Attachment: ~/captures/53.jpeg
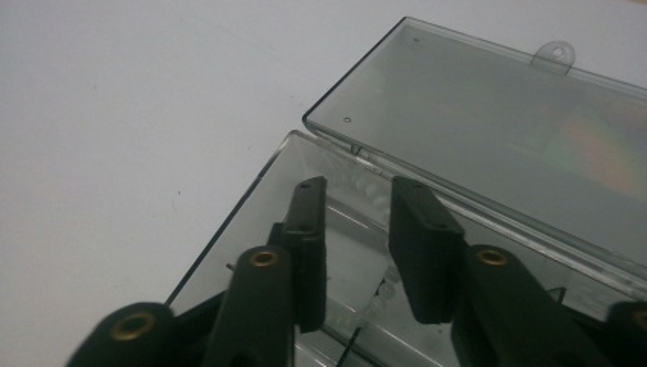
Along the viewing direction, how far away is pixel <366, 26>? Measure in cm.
22.1 centimeters from the camera.
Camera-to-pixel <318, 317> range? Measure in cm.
Pixel <318, 317> sits about 7.5 centimeters away.
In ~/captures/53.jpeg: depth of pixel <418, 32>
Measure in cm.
Depth: 21.3 centimeters.
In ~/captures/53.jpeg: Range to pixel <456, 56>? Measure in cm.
It's about 20.1 centimeters away.
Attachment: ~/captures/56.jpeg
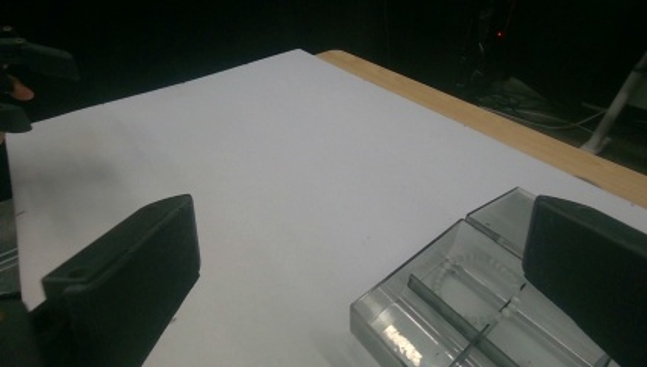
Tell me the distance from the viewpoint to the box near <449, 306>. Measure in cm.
23.3 centimeters.
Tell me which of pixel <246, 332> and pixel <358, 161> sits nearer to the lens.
Going with pixel <246, 332>.
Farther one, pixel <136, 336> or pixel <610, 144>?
Probably pixel <610, 144>.
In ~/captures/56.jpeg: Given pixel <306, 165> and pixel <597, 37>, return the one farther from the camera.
Pixel <597, 37> is the more distant one.
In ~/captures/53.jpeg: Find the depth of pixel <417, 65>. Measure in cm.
Pixel <417, 65> sits about 20.3 centimeters away.
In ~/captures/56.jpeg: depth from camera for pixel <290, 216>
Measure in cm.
About 33.2 centimeters.
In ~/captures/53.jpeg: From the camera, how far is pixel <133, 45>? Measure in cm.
It's about 24.1 centimeters away.
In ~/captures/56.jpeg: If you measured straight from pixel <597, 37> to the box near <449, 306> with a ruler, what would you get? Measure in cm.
They're about 173.2 centimeters apart.
